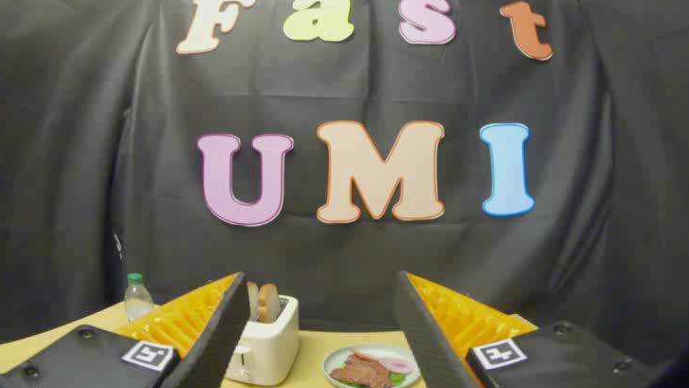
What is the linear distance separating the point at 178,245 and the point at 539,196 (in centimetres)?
107.1

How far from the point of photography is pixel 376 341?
2.202ft

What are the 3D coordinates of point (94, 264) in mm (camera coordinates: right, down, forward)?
(-801, 301, 745)

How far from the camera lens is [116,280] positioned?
2.697 feet

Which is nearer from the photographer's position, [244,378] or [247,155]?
[244,378]

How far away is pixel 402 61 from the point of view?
2.740 feet

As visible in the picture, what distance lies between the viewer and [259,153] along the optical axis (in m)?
0.842

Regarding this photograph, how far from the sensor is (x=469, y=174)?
2.636 feet

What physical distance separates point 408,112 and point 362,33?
0.333 meters

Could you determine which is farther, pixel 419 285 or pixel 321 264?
pixel 321 264

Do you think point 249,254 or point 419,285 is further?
point 249,254

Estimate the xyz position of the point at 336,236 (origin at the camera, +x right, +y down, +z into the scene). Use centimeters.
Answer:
(-1.9, 13.1, 82.1)

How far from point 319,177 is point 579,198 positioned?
76.9 cm

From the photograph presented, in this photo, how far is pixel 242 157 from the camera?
0.845 meters

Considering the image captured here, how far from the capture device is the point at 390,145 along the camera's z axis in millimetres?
826

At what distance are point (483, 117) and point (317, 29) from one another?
0.607 m

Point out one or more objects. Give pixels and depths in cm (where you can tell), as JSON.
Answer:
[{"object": "small clear bottle", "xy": [137, 297]}, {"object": "white toaster", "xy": [262, 351], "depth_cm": 44.2}]

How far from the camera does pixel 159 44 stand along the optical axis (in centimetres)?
86.6
